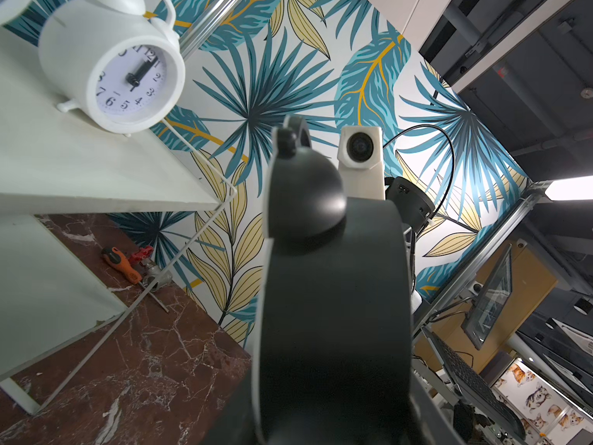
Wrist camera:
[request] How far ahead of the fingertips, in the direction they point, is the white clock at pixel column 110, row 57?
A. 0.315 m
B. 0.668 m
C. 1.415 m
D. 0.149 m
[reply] D. 0.149 m
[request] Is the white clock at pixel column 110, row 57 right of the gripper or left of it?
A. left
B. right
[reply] A. left
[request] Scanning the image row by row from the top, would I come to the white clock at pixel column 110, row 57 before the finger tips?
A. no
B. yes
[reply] B. yes
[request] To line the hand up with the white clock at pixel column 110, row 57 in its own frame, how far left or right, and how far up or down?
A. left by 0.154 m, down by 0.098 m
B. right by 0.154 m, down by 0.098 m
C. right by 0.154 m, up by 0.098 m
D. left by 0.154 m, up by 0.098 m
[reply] D. left by 0.154 m, up by 0.098 m
